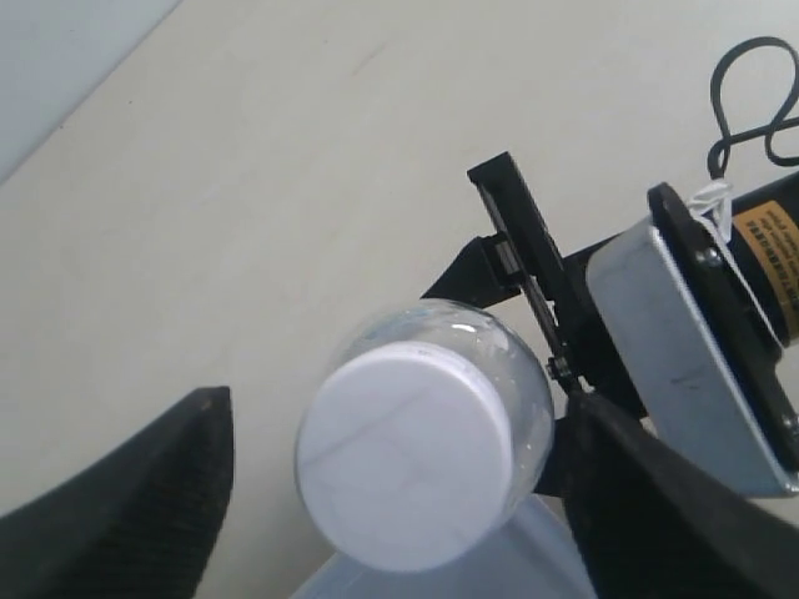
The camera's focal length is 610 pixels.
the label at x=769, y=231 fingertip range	5.4 in
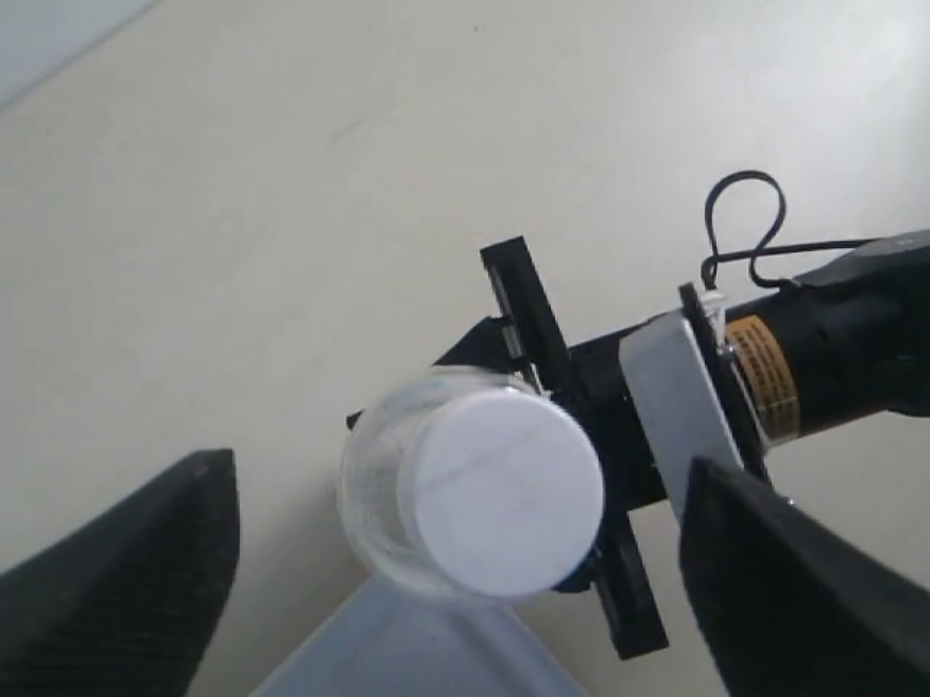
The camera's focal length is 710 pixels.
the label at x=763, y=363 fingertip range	6.3 in
